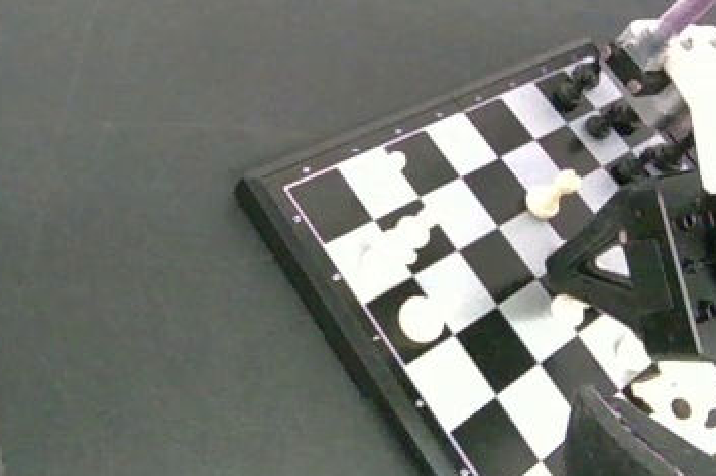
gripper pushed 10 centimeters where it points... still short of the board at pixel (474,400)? yes
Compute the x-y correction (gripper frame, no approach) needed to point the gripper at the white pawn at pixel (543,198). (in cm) right by 13.1 centimeters; down by 12.0 centimeters
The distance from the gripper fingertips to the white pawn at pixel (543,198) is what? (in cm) 34.0 centimeters
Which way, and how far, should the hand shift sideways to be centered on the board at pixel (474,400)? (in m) right by 0.080 meters
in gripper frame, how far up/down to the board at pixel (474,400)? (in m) down by 0.165 meters
